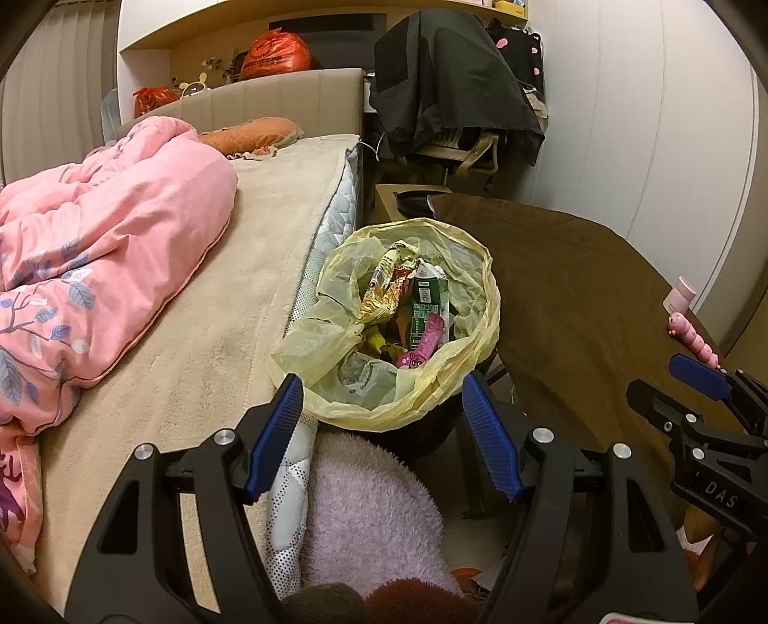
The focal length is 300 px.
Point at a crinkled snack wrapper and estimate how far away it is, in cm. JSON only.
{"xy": [393, 274], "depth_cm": 34.5}
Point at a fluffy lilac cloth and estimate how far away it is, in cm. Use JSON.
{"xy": [374, 525], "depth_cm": 19.8}
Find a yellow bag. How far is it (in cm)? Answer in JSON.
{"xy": [406, 390], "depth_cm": 22.6}
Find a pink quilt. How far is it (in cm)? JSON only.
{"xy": [174, 187], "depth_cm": 29.7}
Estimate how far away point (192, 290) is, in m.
0.30
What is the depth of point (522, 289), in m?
0.33
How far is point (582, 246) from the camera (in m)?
0.46
